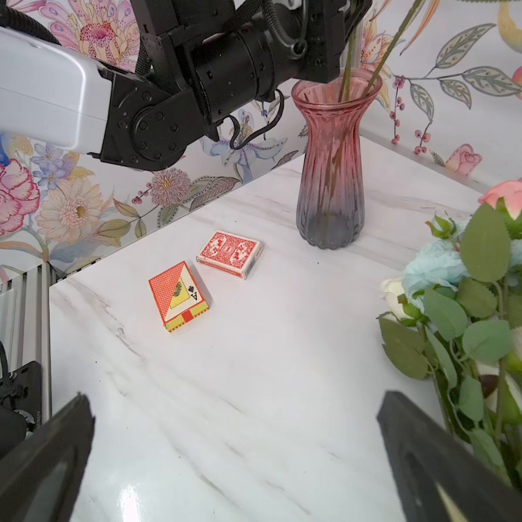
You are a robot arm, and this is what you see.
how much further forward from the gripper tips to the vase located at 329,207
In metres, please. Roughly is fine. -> 0.33 m
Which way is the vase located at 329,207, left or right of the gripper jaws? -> right
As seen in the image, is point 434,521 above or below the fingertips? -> below
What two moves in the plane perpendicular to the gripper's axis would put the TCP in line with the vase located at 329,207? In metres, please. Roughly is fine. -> 0.13 m to the right; 0.04 m down
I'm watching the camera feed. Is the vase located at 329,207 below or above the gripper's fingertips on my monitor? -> above
